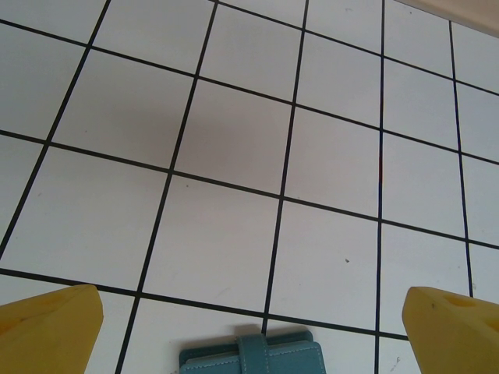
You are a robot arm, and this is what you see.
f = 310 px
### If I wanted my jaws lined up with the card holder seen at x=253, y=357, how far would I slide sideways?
0.2 cm to the right

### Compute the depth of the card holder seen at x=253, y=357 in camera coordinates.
21.5 cm

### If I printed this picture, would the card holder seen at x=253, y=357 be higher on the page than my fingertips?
no

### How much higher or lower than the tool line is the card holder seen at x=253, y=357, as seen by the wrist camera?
13.0 cm down

